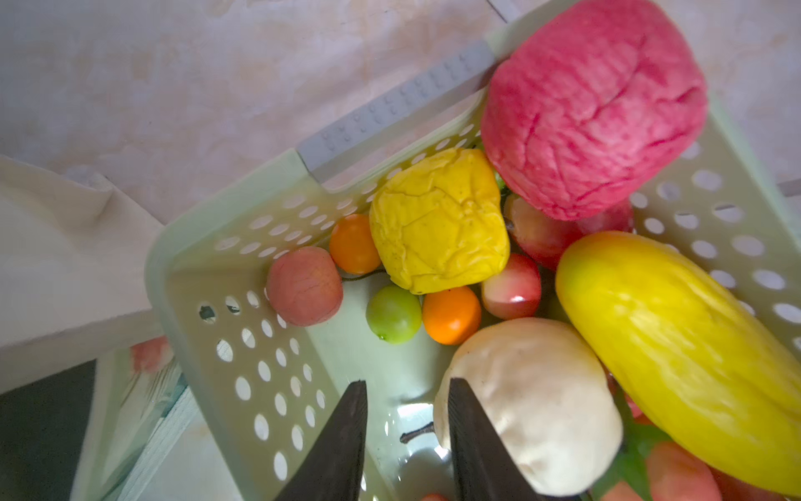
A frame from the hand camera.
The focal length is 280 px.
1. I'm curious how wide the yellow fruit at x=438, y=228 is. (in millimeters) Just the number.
58
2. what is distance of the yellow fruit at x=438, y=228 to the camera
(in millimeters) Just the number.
121
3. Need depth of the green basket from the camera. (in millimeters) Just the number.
122
